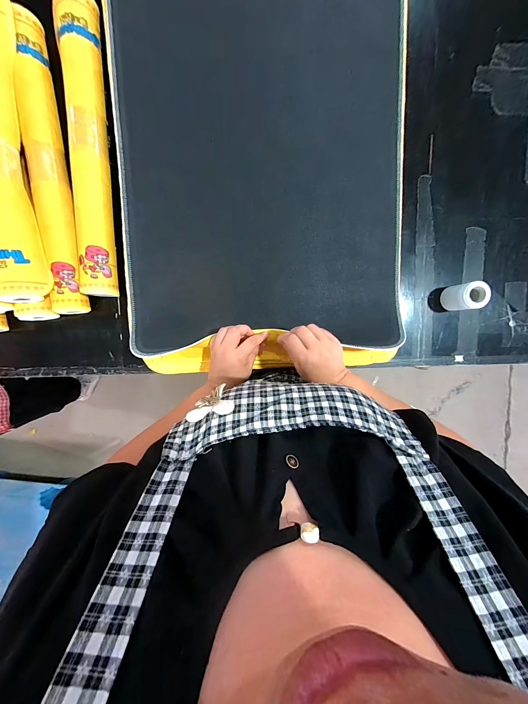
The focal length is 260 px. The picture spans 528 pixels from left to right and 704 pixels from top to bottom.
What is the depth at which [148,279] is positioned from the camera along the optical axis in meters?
0.473

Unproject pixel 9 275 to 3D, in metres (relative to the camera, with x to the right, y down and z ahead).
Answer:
(-0.413, -0.124, 0.416)

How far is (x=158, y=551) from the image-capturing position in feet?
0.555

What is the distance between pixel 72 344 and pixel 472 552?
65.6 cm

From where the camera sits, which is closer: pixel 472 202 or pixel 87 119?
pixel 87 119

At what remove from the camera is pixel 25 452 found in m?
1.344

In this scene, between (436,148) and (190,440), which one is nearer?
(190,440)

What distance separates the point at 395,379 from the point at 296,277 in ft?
3.765

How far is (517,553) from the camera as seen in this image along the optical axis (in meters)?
0.174

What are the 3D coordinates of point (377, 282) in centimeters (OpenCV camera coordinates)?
(20.9, -12.9, 47.4)

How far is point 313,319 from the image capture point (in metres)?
0.488

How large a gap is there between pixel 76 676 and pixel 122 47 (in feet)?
2.496

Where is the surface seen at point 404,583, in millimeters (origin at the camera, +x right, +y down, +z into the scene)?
(88, 145, 161)

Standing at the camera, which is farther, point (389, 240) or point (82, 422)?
point (82, 422)

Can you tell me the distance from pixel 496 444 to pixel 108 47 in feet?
6.981

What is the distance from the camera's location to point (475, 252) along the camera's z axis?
51.9cm

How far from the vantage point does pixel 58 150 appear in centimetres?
46.4

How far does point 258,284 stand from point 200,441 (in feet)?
1.158

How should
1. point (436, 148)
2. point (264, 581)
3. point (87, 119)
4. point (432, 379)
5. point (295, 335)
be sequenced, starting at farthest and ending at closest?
point (432, 379) → point (436, 148) → point (87, 119) → point (295, 335) → point (264, 581)

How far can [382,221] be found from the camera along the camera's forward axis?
463 mm

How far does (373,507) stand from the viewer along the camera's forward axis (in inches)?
7.63

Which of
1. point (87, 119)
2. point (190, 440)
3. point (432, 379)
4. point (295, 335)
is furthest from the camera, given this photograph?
point (432, 379)

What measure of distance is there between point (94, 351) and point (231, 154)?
475 millimetres
